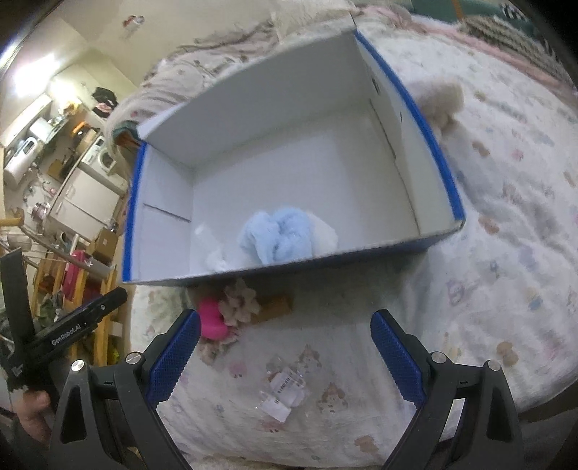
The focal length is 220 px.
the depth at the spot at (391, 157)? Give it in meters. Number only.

0.23

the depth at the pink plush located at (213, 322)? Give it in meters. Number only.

0.23

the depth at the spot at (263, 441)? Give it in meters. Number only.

0.18

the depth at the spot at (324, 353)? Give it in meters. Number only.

0.20

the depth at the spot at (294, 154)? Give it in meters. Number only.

0.28

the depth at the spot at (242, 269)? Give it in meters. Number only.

0.15

